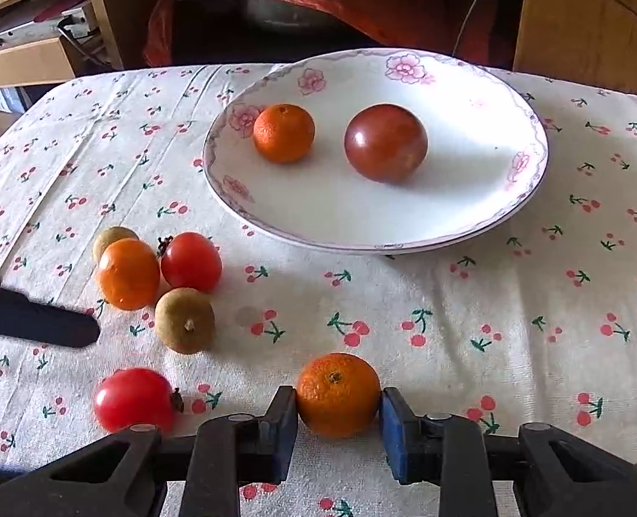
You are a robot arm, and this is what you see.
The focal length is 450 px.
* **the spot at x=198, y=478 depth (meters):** 0.07
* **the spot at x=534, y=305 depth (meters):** 0.18
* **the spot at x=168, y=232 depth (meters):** 0.24
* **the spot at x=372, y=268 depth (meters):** 0.20
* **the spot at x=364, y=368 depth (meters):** 0.15
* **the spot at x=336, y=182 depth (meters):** 0.24
